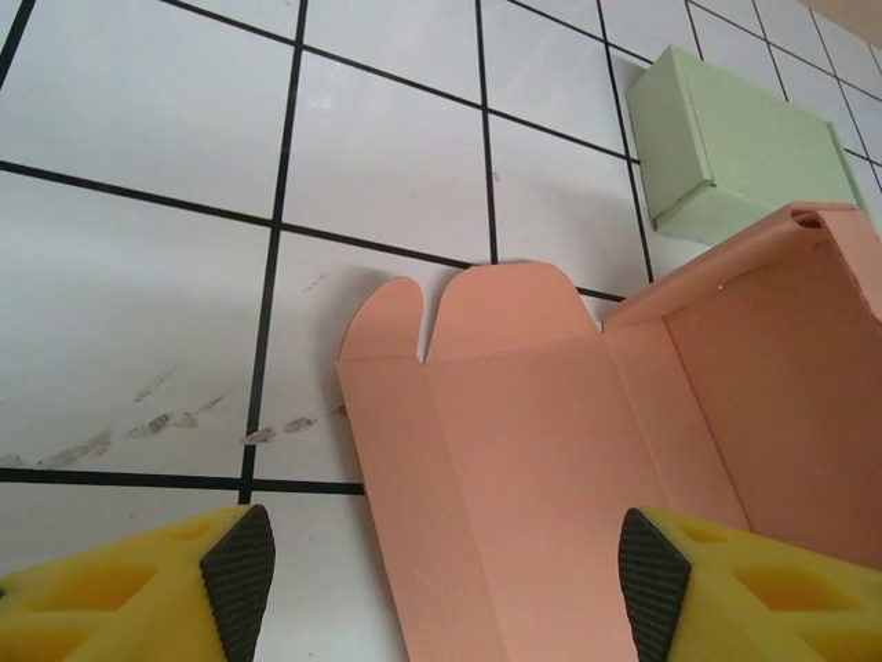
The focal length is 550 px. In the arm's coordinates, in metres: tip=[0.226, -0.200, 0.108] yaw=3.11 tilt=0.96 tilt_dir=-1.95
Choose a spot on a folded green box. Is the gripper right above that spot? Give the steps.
Folded green box: at (737, 145)
Going straight down, the gripper lands at: (307, 552)
Error right in the picture ≈ 0.213 m
Error up in the picture ≈ 0.220 m
Picture right, in the arm's axes = (cos(yaw), sin(yaw)) = (cos(3.11), sin(3.11)) = (-1.000, 0.032)
Picture up, in the arm's axes = (-sin(yaw), cos(yaw)) = (-0.032, -1.000)
Move = error right × picture right + error up × picture up = 0.213 × (-1.000, 0.032) + 0.220 × (-0.032, -1.000) = (-0.220, -0.213) m
New position = tip + move = (0.226, -0.200) + (-0.220, -0.213) = (0.006, -0.413) m
Length of the move = √((-0.220)² + (-0.213)²) = 0.306 m
Lined up (within 0.02 m)? 0.306 ≥ 0.02, so no
